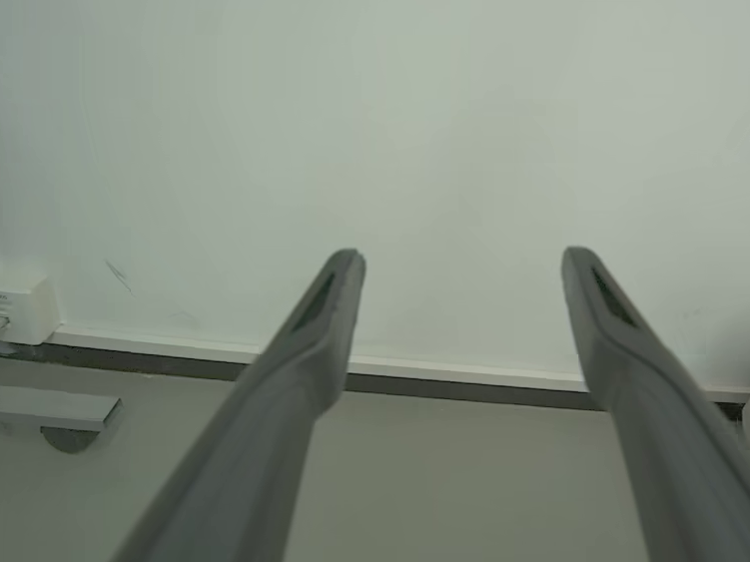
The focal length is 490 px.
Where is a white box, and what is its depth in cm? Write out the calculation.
Position in the image: (13, 295)
Edge pixels: (8, 268), (18, 343)
Size in the image = sqrt((18 - 8)^2 + (343 - 268)^2) = 76 px
Actual size: about 10.6 cm
Distance = focal length * actual size / size in the image = 490 * 10.6 / 76 = 68.3 cm
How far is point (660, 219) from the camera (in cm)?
64.8
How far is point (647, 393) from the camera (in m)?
0.07
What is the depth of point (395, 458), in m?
0.68
